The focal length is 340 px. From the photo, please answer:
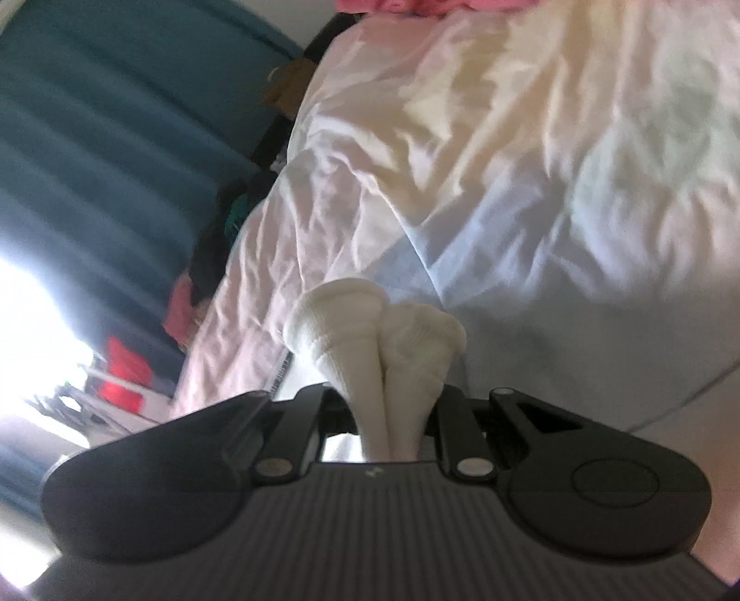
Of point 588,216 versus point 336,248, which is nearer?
point 588,216

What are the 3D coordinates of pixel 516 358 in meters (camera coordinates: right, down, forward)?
(0.074, 0.034, 0.170)

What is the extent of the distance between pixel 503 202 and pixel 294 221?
28.9cm

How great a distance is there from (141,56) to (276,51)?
2.463 ft

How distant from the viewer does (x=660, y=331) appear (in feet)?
0.39

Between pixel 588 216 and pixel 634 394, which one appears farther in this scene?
pixel 588 216

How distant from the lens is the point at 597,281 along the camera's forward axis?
15.3 centimetres

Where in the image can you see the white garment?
(379, 333)

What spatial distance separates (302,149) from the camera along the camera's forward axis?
0.51m

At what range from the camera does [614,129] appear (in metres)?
0.17

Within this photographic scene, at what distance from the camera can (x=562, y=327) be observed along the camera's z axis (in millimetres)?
159

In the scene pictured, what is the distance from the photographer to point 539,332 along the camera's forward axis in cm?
16.7

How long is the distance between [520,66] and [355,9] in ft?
1.40

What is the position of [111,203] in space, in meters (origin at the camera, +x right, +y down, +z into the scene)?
(-1.168, -0.399, 1.141)

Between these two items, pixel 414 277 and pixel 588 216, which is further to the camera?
pixel 414 277

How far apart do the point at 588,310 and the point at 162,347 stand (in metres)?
1.57

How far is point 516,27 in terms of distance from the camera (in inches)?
11.26

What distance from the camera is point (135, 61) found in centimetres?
107.4
